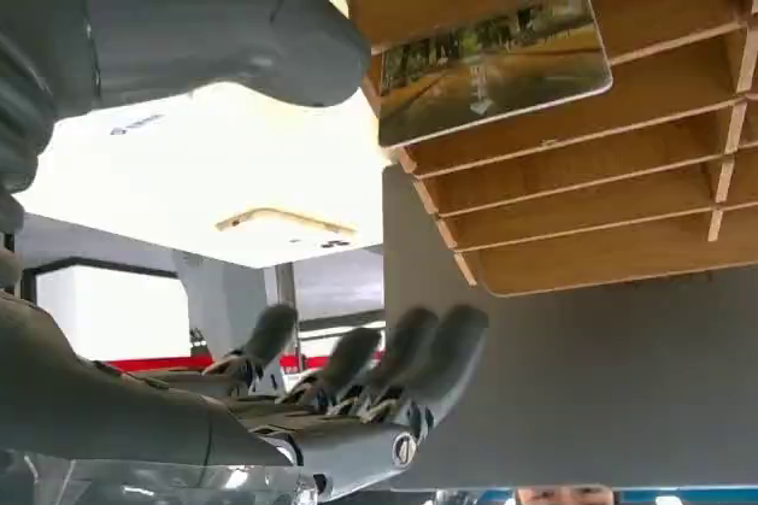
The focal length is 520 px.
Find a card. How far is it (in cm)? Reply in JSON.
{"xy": [493, 68], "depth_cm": 11.7}
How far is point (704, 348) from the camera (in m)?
0.284
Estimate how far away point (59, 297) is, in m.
2.964
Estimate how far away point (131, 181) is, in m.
0.389
